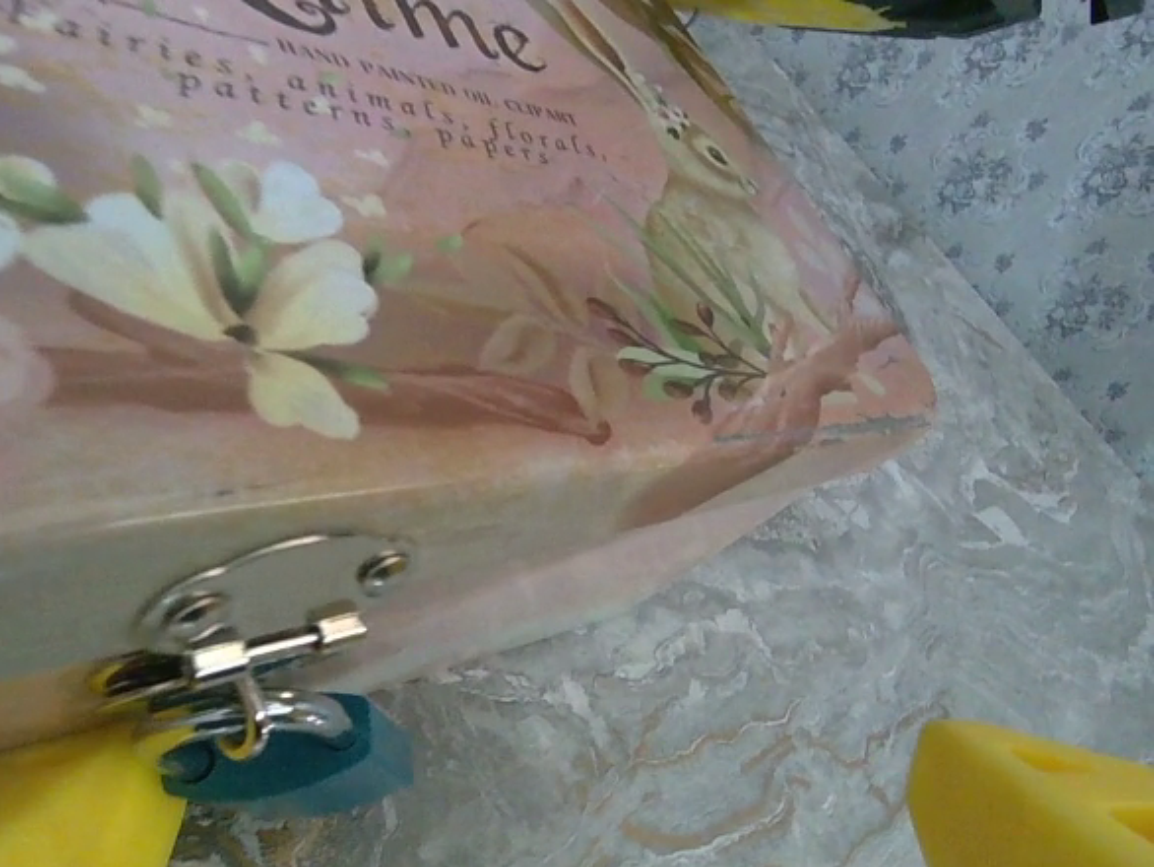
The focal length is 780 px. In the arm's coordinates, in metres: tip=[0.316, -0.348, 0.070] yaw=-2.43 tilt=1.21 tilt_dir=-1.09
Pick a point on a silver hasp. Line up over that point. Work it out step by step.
Silver hasp: at (251, 631)
Spot straight below the gripper: (378, 858)
Gap right in the picture ≈ -0.039 m
Gap up in the picture ≈ 0.001 m
Picture right, in the arm's axes = (cos(yaw), sin(yaw)) = (cos(-2.43), sin(-2.43)) = (-0.757, -0.653)
Picture up, in the arm's axes = (-sin(yaw), cos(yaw)) = (0.653, -0.757)
Move = gap right · picture right + gap up · picture up = -0.039 · (-0.757, -0.653) + 0.001 · (0.653, -0.757) = (0.030, 0.025) m
Goal = tip + move = (0.316, -0.348) + (0.030, 0.025) = (0.346, -0.323) m
Distance to move = √(0.030² + 0.025²) = 0.039 m
Lined up to begin with (within 0.02 m)? 0.039 ≥ 0.02, so no
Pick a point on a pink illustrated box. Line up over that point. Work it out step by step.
Pink illustrated box: at (388, 318)
Spot straight below the gripper: (378, 858)
Gap right in the picture ≈ -0.038 m
Gap up in the picture ≈ 0.023 m
Picture right, in the arm's axes = (cos(yaw), sin(yaw)) = (cos(-2.43), sin(-2.43)) = (-0.757, -0.653)
Picture up, in the arm's axes = (-sin(yaw), cos(yaw)) = (0.653, -0.757)
Move = gap right · picture right + gap up · picture up = -0.038 · (-0.757, -0.653) + 0.023 · (0.653, -0.757) = (0.044, 0.007) m
Goal = tip + move = (0.316, -0.348) + (0.044, 0.007) = (0.360, -0.341) m
Distance to move = √(0.044² + 0.007²) = 0.045 m
Lined up to begin with (within 0.02 m)? 0.045 ≥ 0.02, so no
